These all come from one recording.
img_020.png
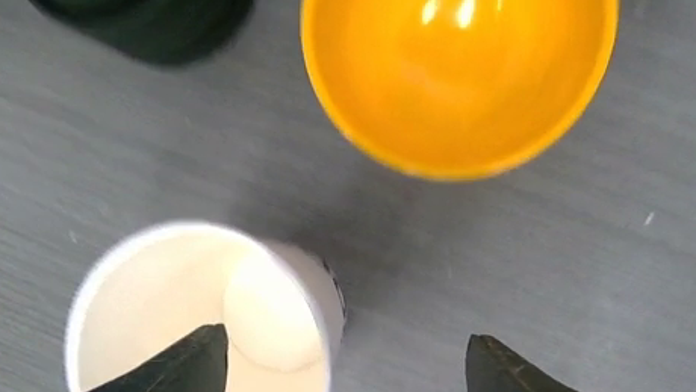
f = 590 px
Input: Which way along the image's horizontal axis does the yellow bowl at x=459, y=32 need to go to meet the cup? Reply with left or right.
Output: left
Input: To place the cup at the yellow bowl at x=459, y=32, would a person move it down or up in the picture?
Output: up
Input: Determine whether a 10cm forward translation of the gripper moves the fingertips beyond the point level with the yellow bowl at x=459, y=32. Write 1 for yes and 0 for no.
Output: 0
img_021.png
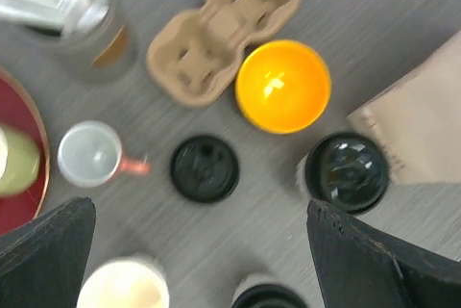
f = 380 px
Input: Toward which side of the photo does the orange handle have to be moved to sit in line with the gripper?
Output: right
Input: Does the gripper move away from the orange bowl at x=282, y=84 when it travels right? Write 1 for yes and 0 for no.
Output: 0
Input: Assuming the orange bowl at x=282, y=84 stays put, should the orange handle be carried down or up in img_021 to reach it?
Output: up
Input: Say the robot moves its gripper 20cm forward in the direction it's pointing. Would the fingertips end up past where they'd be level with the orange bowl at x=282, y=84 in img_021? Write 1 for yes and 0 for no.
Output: 0
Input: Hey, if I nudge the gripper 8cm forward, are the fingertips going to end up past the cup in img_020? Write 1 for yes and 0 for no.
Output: 1
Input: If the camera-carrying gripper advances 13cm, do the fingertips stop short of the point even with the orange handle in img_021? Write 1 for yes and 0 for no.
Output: 1
